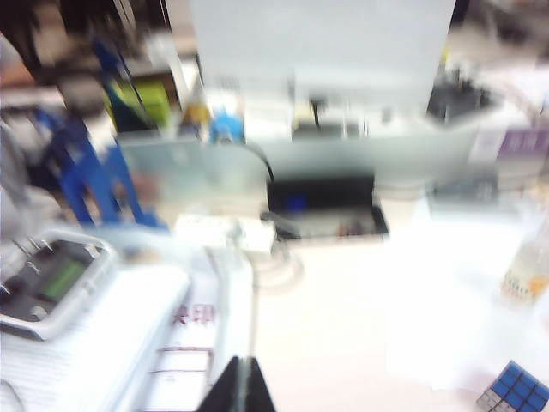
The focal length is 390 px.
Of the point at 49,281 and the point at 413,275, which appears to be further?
the point at 413,275

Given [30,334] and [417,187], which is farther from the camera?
[417,187]

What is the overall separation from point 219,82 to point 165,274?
50.4cm

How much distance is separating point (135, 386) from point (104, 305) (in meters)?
0.134

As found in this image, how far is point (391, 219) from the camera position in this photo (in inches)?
32.30

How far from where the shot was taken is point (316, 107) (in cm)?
90.5

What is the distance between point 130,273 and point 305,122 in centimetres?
48.8

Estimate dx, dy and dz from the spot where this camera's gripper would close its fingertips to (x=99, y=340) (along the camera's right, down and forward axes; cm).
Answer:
(-24.9, 15.1, 45.9)

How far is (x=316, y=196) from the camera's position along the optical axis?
83.1cm

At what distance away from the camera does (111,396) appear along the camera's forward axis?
0.498m

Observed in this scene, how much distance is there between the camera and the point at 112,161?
0.741 m

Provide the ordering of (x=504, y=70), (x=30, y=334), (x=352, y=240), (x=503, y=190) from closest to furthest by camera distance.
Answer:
(x=30, y=334) < (x=352, y=240) < (x=503, y=190) < (x=504, y=70)

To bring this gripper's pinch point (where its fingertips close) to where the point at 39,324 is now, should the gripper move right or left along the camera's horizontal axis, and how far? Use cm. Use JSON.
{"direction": "left", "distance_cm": 31.7}

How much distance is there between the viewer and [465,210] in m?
0.830

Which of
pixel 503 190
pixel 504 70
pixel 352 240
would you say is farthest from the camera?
pixel 504 70

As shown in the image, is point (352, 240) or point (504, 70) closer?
point (352, 240)

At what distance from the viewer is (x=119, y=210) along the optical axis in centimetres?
79.5

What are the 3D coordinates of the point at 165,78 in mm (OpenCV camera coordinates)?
(-290, -319, 971)

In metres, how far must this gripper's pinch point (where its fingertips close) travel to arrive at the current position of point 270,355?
0.555

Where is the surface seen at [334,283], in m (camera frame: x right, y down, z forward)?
(0.095, 0.140, 0.708)

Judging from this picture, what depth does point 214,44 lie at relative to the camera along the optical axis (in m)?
0.882

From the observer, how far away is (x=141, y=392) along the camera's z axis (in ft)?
1.779

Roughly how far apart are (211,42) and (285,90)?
196 millimetres

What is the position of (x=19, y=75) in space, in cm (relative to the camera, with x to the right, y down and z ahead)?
(-100.2, -50.0, 148.8)

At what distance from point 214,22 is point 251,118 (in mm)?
231

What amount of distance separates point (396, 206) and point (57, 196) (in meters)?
0.758

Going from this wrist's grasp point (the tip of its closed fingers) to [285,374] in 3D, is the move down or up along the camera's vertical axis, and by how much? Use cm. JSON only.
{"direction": "down", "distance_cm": 21.6}
